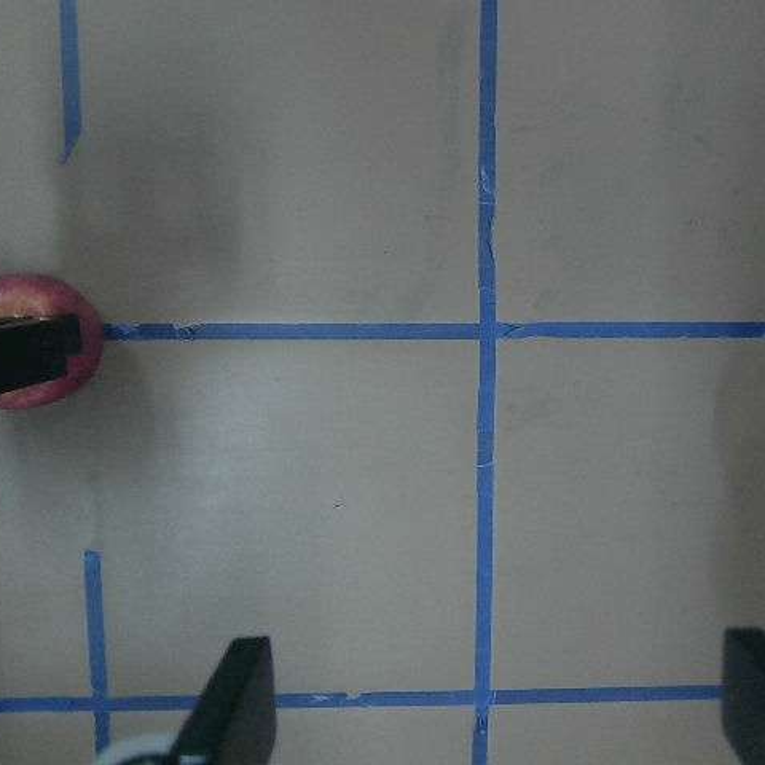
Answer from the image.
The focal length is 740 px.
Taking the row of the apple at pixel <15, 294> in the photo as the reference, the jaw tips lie below it.
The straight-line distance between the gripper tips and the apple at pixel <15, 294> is 35.7 centimetres.
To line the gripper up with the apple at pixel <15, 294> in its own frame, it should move 24.2 centimetres to the left and 7.8 centimetres up.
